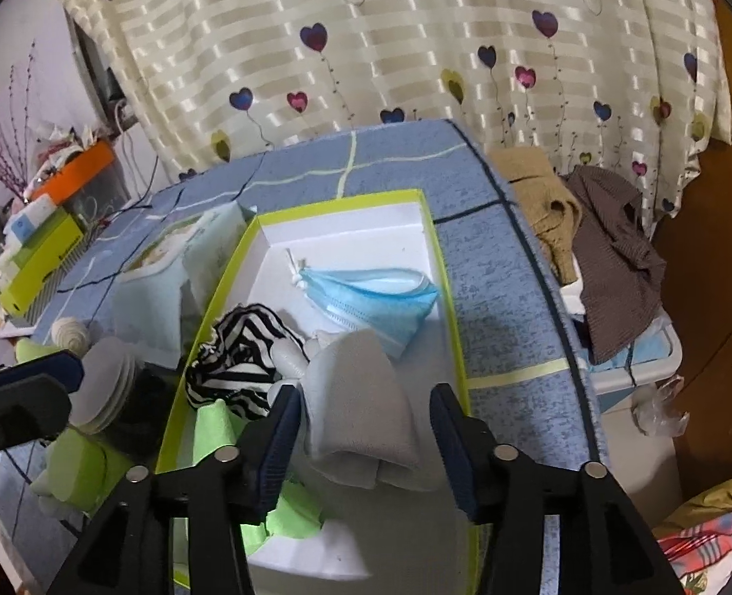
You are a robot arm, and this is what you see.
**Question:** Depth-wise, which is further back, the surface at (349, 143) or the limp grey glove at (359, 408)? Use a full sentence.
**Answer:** When the surface at (349, 143) and the limp grey glove at (359, 408) are compared by camera distance, the farther is the surface at (349, 143).

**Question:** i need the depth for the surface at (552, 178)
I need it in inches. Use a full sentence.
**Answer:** Relative to the camera, the surface at (552, 178) sits at a depth of 16.2 inches.

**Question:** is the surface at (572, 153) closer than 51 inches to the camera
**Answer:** Yep

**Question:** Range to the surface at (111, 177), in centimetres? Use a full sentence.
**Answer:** The range from the camera to the surface at (111, 177) is 63.5 centimetres.

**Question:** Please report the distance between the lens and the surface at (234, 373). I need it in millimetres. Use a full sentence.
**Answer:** In camera coordinates, the surface at (234, 373) has a depth of 157 millimetres.

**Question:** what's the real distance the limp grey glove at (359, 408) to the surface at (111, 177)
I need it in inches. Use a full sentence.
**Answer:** The 3D distance between the limp grey glove at (359, 408) and the surface at (111, 177) comes to 38.5 inches.

